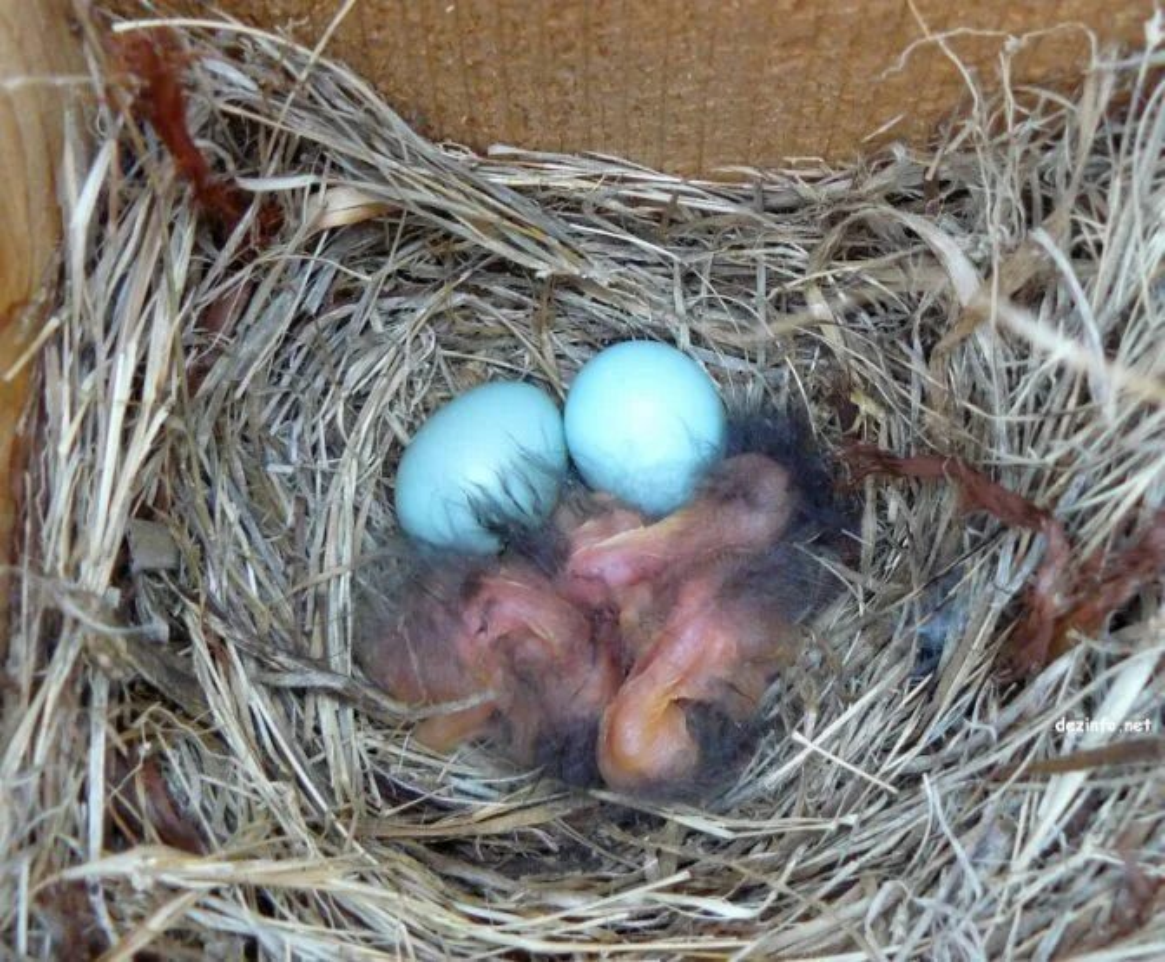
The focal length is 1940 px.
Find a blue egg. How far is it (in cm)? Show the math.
Pixel: (645, 424)
Edges: (615, 344), (676, 507)
Size in the image = √((676 − 615)² + (507 − 344)²) = 174 px
True size ≈ 1.7 cm
Depth = focal length × true size ÷ size in the image = 1940 × 1.7 ÷ 174 = 19.0 cm
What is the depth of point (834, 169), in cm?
19.4
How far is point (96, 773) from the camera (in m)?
0.166
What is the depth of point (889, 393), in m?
0.193
